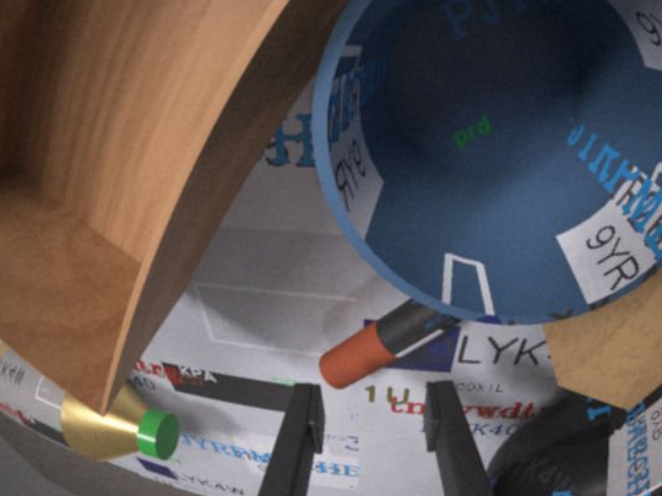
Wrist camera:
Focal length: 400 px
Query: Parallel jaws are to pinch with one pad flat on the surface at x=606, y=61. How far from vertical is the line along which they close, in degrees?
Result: roughly 85 deg
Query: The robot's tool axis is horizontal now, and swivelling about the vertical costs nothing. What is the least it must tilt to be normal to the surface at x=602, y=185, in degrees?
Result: roughly 5 deg
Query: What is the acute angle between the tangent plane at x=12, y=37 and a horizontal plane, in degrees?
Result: roughly 90 deg
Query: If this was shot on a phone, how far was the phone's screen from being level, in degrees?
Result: roughly 35 deg
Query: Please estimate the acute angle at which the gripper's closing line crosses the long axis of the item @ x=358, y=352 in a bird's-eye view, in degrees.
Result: roughly 45 deg
